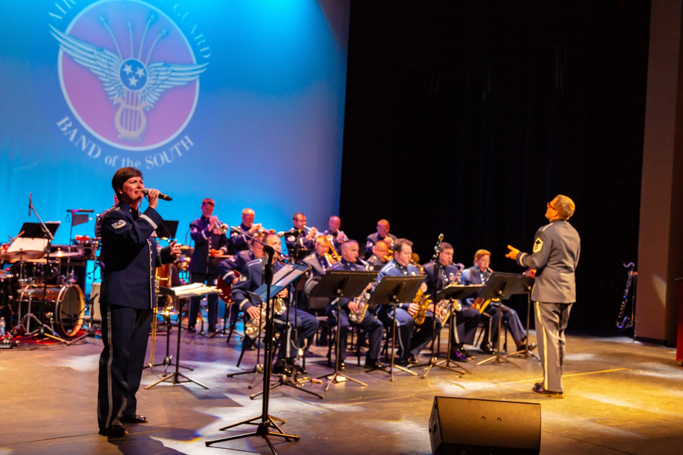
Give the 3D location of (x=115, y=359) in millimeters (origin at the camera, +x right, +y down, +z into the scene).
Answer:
(-1350, 786, 3908)

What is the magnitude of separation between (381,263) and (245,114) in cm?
432

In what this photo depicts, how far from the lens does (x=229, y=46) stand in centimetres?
1065

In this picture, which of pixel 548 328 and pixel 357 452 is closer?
pixel 357 452

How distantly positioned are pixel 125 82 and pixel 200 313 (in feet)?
11.7

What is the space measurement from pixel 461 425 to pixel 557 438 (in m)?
1.17

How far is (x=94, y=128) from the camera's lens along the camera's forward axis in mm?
9398

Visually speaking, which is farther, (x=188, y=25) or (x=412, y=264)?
(x=188, y=25)

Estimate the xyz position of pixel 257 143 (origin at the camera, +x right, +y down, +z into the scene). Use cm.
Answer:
(-141, -140, 1094)

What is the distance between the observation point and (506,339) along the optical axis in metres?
8.00

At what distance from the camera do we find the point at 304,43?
1138 cm

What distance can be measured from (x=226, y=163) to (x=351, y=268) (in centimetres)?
419

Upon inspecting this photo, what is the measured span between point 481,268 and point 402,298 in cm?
253

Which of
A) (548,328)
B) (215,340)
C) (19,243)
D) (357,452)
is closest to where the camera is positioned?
(357,452)

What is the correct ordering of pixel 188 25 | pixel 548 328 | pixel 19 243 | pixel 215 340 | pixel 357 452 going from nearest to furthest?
pixel 357 452
pixel 548 328
pixel 19 243
pixel 215 340
pixel 188 25

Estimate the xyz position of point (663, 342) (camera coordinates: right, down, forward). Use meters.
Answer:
(4.69, 1.67, 9.49)

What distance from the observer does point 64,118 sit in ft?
30.1

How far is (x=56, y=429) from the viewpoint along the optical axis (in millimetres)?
4073

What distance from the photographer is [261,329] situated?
5991 mm

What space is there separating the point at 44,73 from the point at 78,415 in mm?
6118

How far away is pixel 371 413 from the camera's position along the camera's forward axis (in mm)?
4861

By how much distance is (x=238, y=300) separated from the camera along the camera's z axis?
241 inches
